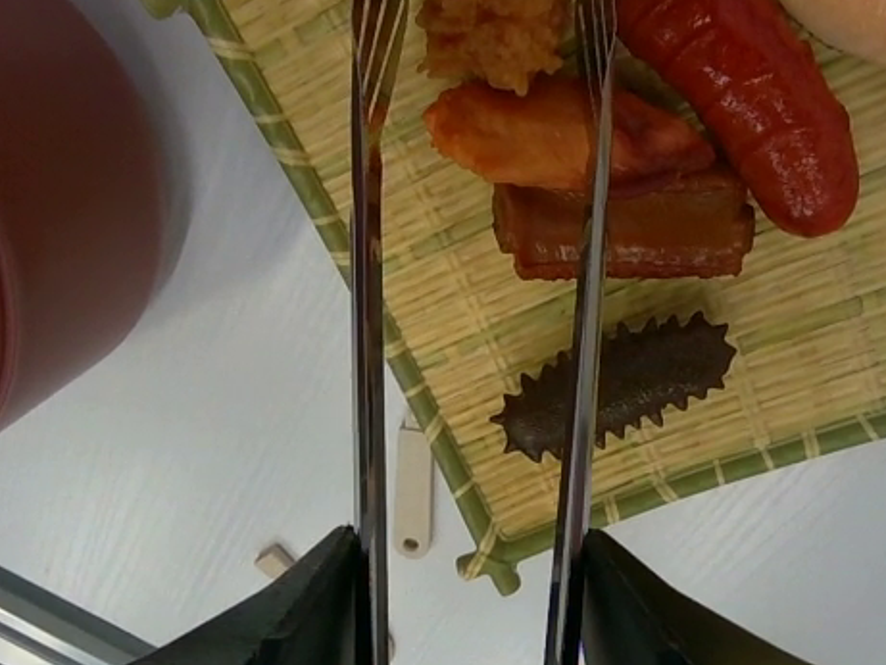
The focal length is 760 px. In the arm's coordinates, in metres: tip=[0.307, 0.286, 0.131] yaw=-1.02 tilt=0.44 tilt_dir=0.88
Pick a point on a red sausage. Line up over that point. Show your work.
Red sausage: at (719, 39)
Where the gripper would land: (522, 351)
Gap right in the picture ≈ 0.049 m
Gap up in the picture ≈ 0.091 m
Picture right, in the arm's axes = (cos(yaw), sin(yaw)) = (cos(-1.02), sin(-1.02)) = (0.523, -0.852)
Picture up, in the arm's axes = (-sin(yaw), cos(yaw)) = (0.852, 0.523)
Move = gap right × picture right + gap up × picture up = 0.049 × (0.523, -0.852) + 0.091 × (0.852, 0.523) = (0.103, 0.006) m
Target = tip + move = (0.307, 0.286) + (0.103, 0.006) = (0.410, 0.292) m
Distance to move = √(0.103² + 0.006²) = 0.103 m
Already lined up (within 0.02 m)? 0.103 ≥ 0.02, so no
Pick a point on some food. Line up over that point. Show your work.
Food: at (658, 366)
Where the gripper would land: (522, 351)
Gap right in the picture ≈ 0.042 m
Gap up in the picture ≈ 0.004 m
Picture right, in the arm's axes = (cos(yaw), sin(yaw)) = (cos(-1.02), sin(-1.02)) = (0.523, -0.852)
Picture up, in the arm's axes = (-sin(yaw), cos(yaw)) = (0.852, 0.523)
Move = gap right × picture right + gap up × picture up = 0.042 × (0.523, -0.852) + 0.004 × (0.852, 0.523) = (0.025, -0.034) m
Target = tip + move = (0.307, 0.286) + (0.025, -0.034) = (0.332, 0.252) m
Distance to move = √(0.025² + (-0.034)²) = 0.042 m
Already lined up (within 0.02 m)? 0.042 ≥ 0.02, so no
